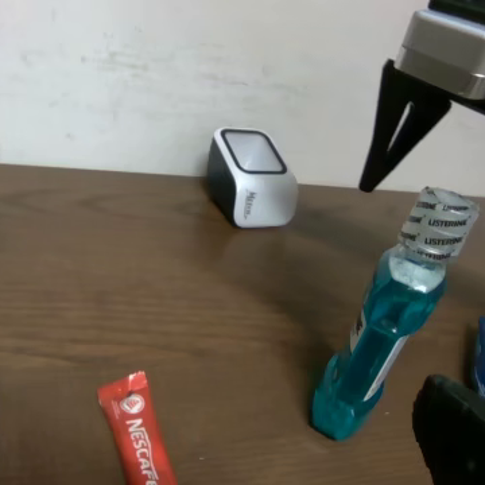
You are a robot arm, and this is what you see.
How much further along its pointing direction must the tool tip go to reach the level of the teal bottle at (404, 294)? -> 5.4 inches
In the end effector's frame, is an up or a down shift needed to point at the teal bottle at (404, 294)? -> Down
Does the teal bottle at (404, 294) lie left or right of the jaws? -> Right
